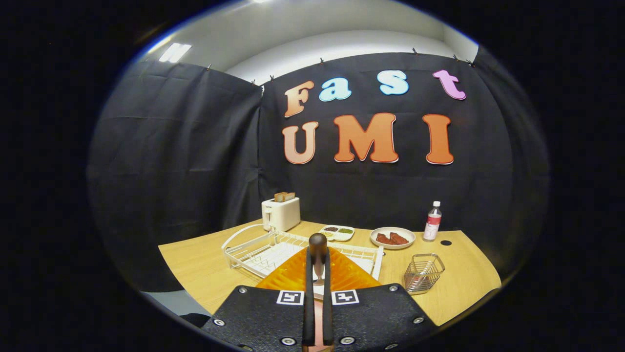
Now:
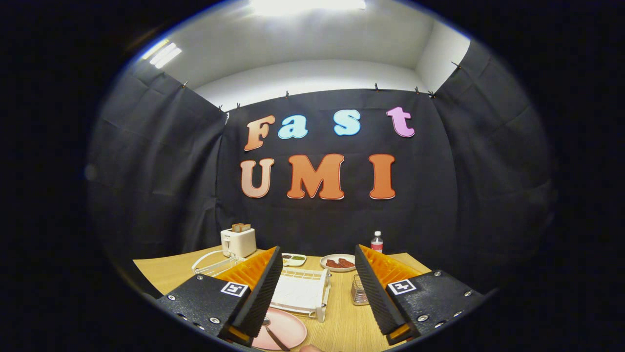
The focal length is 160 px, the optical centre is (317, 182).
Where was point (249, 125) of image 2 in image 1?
[287, 93]
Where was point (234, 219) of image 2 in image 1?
[278, 188]
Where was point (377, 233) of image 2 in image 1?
[436, 204]
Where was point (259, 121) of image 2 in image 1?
[296, 87]
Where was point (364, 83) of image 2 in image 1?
[401, 48]
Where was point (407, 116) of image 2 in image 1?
[454, 79]
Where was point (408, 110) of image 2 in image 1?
[453, 74]
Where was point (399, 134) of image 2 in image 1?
[451, 96]
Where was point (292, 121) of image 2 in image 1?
[332, 84]
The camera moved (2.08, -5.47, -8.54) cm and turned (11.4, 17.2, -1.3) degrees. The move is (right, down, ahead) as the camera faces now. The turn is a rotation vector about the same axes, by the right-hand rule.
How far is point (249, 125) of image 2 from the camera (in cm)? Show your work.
Match in image 1: (287, 93)
Lens distortion: too large to triangulate
Depth by eye ≈ 111.5 cm
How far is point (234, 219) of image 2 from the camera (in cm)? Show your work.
Match in image 1: (278, 188)
Lens distortion: too large to triangulate
Depth by eye ≈ 97.5 cm
